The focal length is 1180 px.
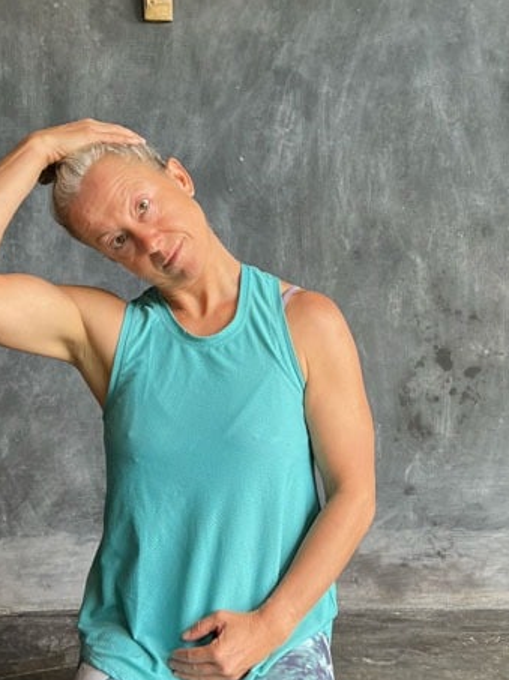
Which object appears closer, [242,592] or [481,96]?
[242,592]

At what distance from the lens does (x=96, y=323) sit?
1.98 m

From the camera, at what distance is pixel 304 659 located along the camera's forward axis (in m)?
1.98

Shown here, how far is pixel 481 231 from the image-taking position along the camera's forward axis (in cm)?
330

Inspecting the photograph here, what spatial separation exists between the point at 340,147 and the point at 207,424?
153cm

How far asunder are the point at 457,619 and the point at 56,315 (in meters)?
1.81

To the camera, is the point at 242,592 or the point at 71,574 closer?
the point at 242,592

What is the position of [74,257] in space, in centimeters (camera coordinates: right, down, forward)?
(-51, -23, 331)

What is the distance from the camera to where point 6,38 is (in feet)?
10.6

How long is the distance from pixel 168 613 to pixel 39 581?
1.53 m

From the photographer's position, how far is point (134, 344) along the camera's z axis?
1974 millimetres

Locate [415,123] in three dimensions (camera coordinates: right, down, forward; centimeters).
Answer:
(45, -61, 326)

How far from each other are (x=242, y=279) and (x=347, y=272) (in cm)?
133

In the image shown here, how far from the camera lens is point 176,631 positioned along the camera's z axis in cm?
194

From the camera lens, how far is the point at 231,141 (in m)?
3.26

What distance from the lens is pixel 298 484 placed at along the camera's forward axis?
197cm

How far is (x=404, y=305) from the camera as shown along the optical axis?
3.32 meters

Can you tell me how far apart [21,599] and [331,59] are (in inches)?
69.1

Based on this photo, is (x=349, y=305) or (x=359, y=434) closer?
(x=359, y=434)

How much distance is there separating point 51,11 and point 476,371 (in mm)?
1565

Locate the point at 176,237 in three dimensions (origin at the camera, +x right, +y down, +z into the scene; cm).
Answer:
(-12, -16, 187)
